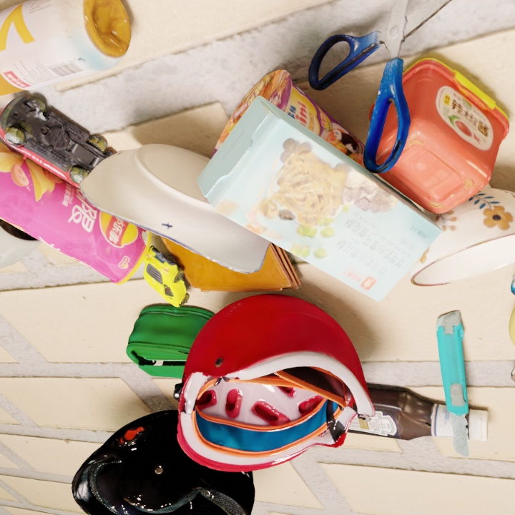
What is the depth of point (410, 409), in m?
0.798
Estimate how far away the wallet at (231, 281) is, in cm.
70.8
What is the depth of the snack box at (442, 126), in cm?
49.0
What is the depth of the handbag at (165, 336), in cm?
86.0
